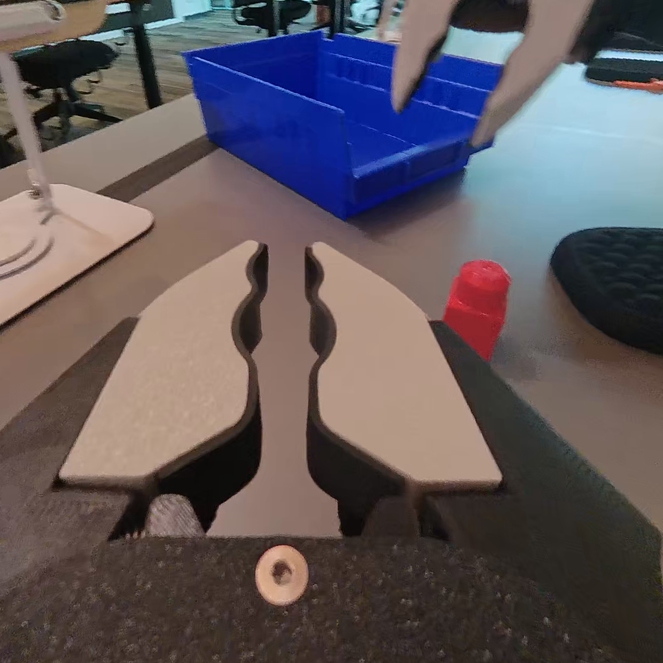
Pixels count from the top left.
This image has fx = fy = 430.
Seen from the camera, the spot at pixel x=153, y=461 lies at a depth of 0.07 m.
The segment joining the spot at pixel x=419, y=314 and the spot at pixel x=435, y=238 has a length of 0.29 m.
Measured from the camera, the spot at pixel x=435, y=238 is 0.37 m away.
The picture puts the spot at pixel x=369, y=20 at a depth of 4.52 m.
